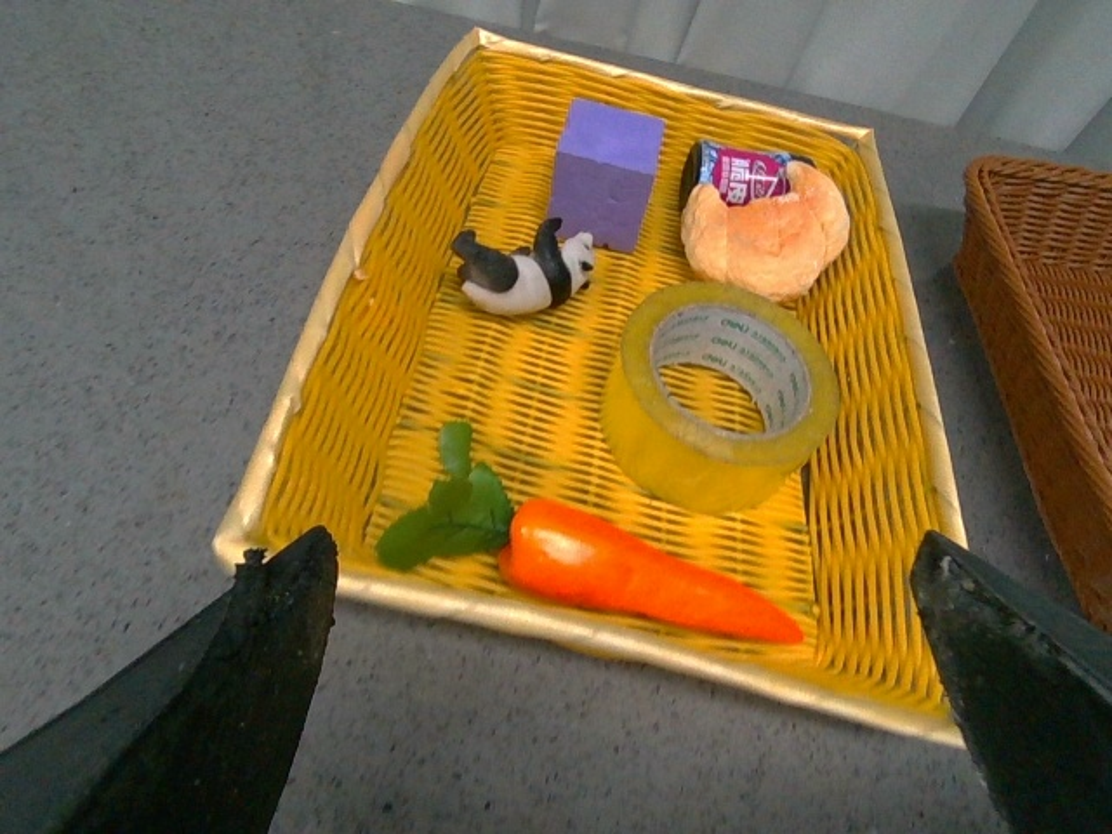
Prompt: Give me the depth of the yellow woven tray at (395,360). Measure in centimetres. Round it.
Response: Roughly 34 cm.

Prompt: Verify: width of the tape at (688,461) > 20 cm? (yes/no)
Response: No.

